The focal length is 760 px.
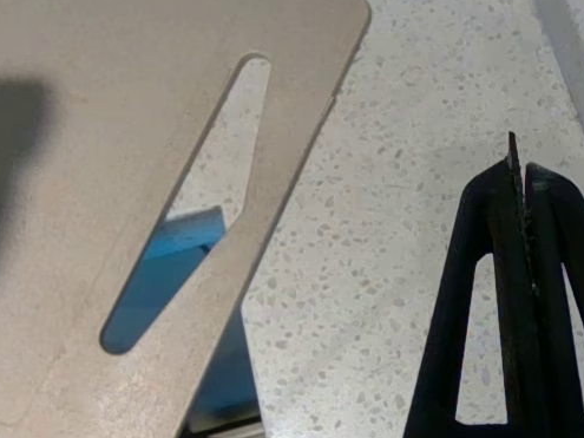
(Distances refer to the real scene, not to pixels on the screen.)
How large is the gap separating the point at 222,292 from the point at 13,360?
0.087 metres

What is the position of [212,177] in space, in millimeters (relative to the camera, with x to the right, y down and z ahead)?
(-34, -19, 361)

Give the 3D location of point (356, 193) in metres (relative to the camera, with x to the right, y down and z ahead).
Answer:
(0.031, -0.012, 0.349)

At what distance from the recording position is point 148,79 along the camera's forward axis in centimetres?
38.1

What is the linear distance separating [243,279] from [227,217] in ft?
0.100

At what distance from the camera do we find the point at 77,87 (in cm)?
38.4

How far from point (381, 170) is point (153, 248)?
0.107 metres

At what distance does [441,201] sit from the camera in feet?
1.115

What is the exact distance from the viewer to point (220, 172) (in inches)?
14.23

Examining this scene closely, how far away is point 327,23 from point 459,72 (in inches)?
2.82

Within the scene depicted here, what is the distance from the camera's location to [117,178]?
36.4 centimetres

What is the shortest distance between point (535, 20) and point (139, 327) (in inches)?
9.46

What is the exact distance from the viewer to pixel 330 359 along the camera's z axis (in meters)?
0.325

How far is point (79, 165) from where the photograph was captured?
0.369 metres

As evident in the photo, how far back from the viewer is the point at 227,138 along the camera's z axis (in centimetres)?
36.7

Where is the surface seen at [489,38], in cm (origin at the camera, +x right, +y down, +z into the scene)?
(9.9, -9.1, 36.8)

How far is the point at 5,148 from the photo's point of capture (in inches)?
14.86

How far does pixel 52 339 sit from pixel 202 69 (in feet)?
0.461
